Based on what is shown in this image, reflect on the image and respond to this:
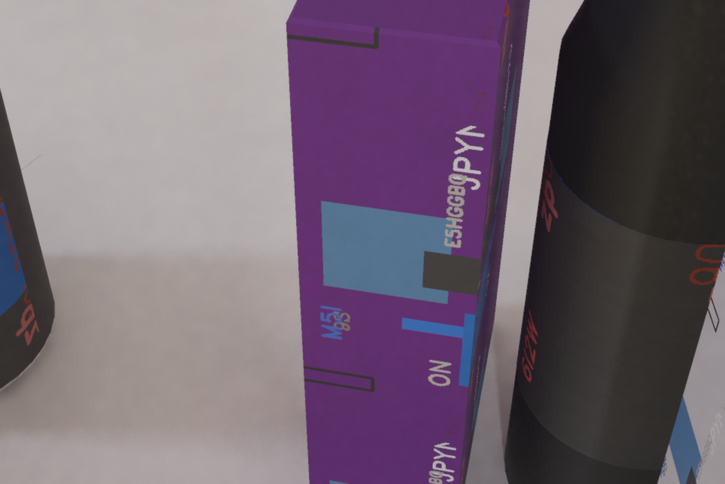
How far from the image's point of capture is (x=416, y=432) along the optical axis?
0.923 ft

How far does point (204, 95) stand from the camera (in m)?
0.468

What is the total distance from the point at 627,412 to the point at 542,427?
3.0 cm

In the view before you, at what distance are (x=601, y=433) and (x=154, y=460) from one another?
131 mm

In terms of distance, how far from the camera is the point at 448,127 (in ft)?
0.717

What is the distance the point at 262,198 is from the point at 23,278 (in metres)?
0.105

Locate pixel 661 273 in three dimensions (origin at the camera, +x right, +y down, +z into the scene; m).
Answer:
(0.062, 0.006, 0.242)

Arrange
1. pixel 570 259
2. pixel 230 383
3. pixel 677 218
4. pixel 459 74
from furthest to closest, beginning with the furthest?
pixel 230 383, pixel 570 259, pixel 677 218, pixel 459 74

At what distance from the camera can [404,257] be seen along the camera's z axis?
243 millimetres

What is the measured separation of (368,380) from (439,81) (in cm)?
8.7

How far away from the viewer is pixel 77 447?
34.1 cm

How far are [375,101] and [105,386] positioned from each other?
0.176 metres

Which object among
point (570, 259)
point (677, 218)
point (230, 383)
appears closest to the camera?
point (677, 218)

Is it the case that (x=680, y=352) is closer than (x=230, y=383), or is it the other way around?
(x=680, y=352)

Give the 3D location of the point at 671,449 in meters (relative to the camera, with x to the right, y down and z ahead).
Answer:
(0.056, 0.037, 0.211)

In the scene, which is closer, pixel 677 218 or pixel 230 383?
pixel 677 218

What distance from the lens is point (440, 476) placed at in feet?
0.955

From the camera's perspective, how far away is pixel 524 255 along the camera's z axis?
40.0 centimetres

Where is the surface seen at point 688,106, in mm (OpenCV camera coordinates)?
(61, -25, 218)

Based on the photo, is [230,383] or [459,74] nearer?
[459,74]

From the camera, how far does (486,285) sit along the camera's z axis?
0.284 metres

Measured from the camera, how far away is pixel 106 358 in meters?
0.366

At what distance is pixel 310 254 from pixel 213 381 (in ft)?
0.402
